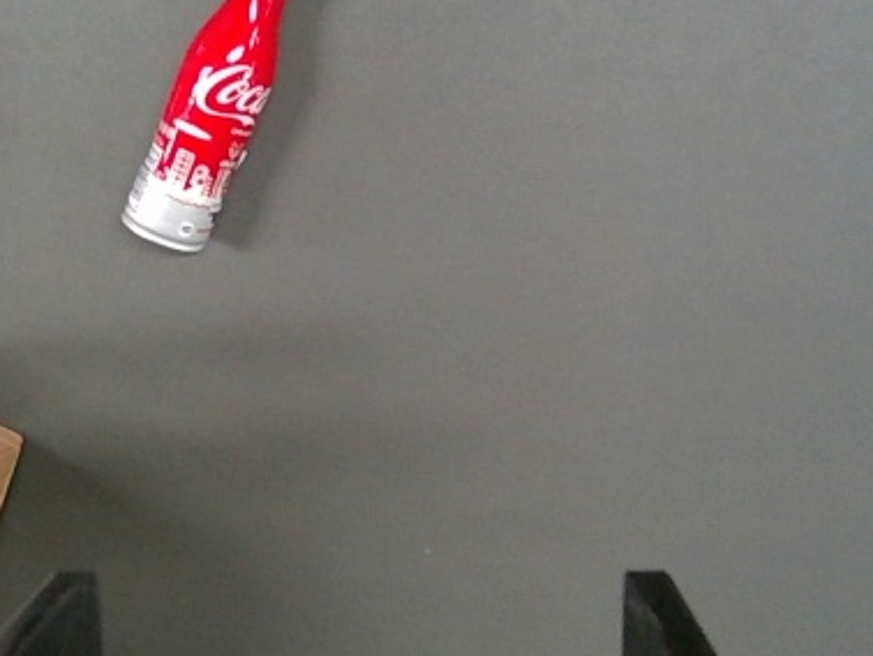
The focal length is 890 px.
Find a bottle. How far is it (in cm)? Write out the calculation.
Pixel: (225, 79)
Edge pixels: (178, 72), (261, 107)
Apparent size = √((261 − 178)² + (107 − 72)²) = 90 px
Actual size ≈ 5.0 cm
Distance = focal length × actual size / apparent size = 890 × 5.0 / 90 = 49.4 cm
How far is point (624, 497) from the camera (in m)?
0.59
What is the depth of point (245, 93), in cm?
50.0
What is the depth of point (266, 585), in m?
0.62
